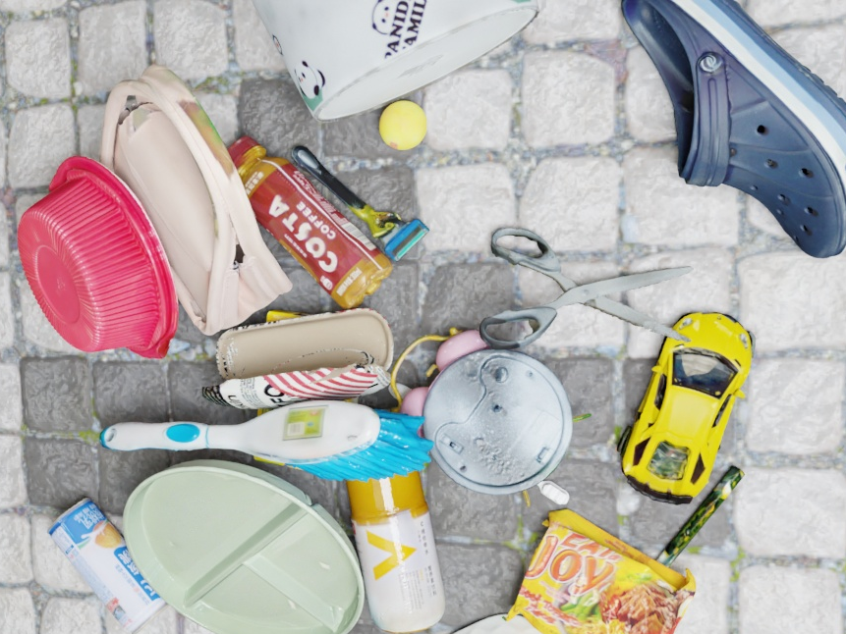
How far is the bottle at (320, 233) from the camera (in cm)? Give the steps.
Edge pixels: (229, 147), (374, 292)
True span across the line of sight ≈ 17.9 cm
Apparent span = √((374 − 229)² + (292 − 147)²) = 205 px
Focal length ≈ 900 px
Distance from the camera = focal length × true span ÷ apparent span = 900 × 17.9 ÷ 205 = 78.6 cm
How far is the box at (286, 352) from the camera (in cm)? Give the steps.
Edge pixels: (203, 388), (390, 365)
True span across the line of sight ≈ 15.9 cm
Apparent span = √((390 − 203)² + (388 − 365)²) = 188 px
Distance from the camera = focal length × true span ÷ apparent span = 900 × 15.9 ÷ 188 = 76.1 cm
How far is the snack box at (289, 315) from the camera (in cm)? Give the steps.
Edge pixels: (295, 311), (280, 465)
True span across the line of sight ≈ 14.0 cm
Apparent span = √((295 − 280)² + (465 − 311)²) = 155 px
Distance from the camera = focal length × true span ÷ apparent span = 900 × 14.0 ÷ 155 = 81.3 cm
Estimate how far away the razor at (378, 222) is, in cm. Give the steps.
Edge pixels: (299, 145), (408, 252)
True span across the line of sight ≈ 13.3 cm
Apparent span = √((408 − 299)² + (252 − 145)²) = 153 px
Distance from the camera = focal length × true span ÷ apparent span = 900 × 13.3 ÷ 153 = 78.2 cm
